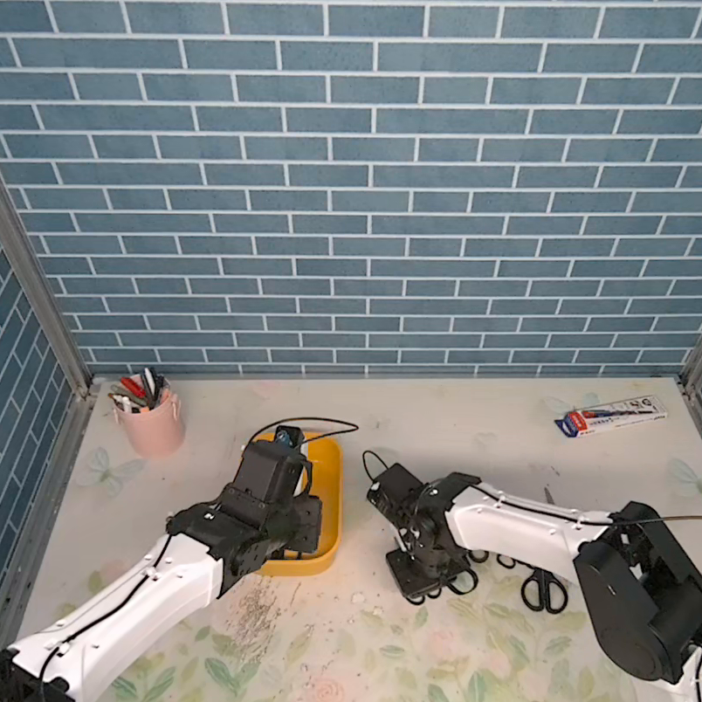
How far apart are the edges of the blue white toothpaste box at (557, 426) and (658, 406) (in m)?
0.19
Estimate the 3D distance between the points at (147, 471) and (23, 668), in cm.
68.2
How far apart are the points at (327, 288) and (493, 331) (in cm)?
31.9
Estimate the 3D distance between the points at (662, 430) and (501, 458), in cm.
31.3
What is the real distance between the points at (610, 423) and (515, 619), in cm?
42.7
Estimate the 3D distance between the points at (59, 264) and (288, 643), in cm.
72.3
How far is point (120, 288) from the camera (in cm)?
111.4
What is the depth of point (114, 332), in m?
1.20
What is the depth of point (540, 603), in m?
0.94
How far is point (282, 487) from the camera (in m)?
0.67
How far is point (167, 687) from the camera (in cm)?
86.7
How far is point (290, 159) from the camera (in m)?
0.94
